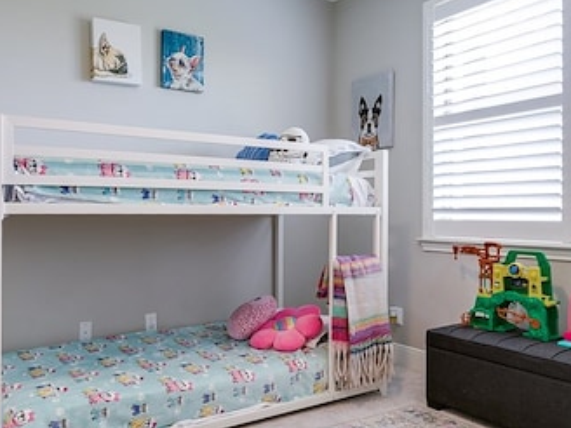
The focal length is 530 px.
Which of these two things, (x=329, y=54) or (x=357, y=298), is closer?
(x=357, y=298)

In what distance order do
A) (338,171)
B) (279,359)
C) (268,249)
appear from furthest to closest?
(268,249)
(338,171)
(279,359)

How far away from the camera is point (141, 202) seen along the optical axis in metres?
2.20

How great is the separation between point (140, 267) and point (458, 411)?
1.93 meters

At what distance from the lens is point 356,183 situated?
299 cm

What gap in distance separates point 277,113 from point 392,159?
0.88 meters

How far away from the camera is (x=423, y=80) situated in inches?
132

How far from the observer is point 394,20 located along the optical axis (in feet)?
11.7

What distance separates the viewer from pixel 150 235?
10.5 feet

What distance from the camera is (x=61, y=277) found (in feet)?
9.56

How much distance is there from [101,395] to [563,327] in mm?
2186

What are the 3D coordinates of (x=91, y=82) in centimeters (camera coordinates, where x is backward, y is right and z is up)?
(-302, -112, 76)

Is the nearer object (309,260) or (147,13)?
(147,13)

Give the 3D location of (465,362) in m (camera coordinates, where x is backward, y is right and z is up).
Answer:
(-2.55, 0.85, -0.71)

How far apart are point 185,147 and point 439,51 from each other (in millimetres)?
1681

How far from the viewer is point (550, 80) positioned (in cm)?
274

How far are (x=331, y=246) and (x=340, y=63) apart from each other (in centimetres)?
179

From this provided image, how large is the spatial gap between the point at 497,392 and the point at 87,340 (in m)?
2.14

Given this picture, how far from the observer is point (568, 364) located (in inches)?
84.8

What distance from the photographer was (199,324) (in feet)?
11.2

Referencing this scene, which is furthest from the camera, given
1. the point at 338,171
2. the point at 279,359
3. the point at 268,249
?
the point at 268,249

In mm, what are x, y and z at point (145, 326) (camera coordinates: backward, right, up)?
(-3206, -856, -683)

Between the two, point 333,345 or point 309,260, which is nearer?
point 333,345
